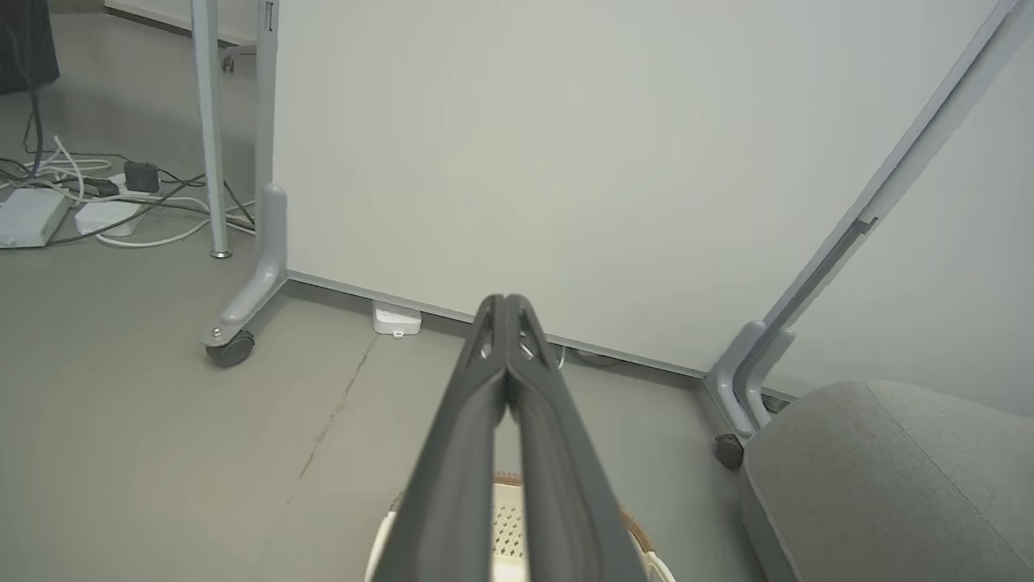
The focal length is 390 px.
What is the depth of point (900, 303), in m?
0.774
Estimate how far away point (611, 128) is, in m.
0.605
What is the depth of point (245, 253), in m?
0.858
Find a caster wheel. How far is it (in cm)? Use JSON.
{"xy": [228, 354], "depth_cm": 60.7}
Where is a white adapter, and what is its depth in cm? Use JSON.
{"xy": [397, 320], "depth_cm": 78.8}
